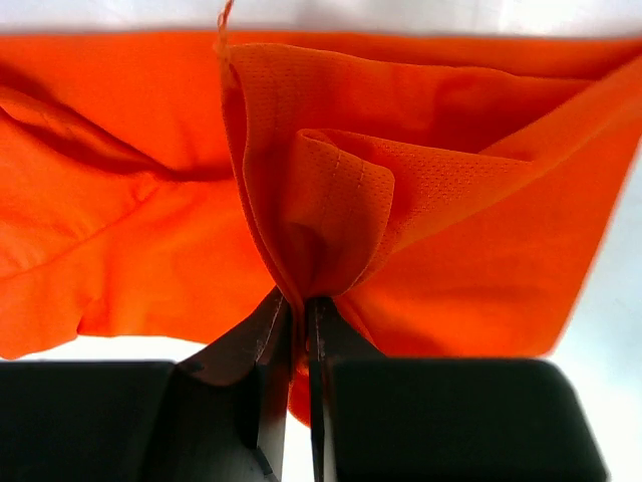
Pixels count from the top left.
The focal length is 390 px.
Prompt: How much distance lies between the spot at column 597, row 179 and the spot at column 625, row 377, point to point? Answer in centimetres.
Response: Around 15.8 centimetres, point to point.

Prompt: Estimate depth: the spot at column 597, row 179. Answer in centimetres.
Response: The depth is 18.3 centimetres.

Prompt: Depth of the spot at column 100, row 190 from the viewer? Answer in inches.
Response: The depth is 9.0 inches.

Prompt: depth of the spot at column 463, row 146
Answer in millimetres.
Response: Depth: 180 millimetres.

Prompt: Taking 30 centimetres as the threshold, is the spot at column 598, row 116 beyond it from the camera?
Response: No.

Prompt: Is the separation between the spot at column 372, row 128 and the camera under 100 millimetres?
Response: No.

